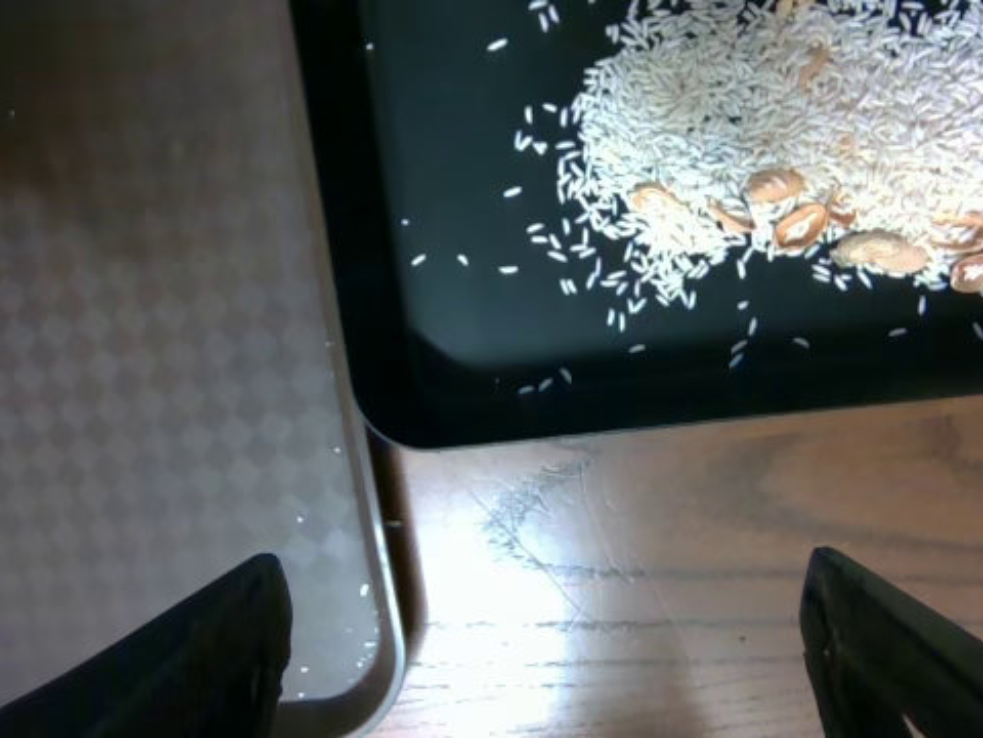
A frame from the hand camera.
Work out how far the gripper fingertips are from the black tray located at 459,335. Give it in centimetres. 17.0 cm
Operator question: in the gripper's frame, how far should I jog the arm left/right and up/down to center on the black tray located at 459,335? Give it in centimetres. 2.9 cm to the left, 2.4 cm down
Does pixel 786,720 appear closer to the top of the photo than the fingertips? no
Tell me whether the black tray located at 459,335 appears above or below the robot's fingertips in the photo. above
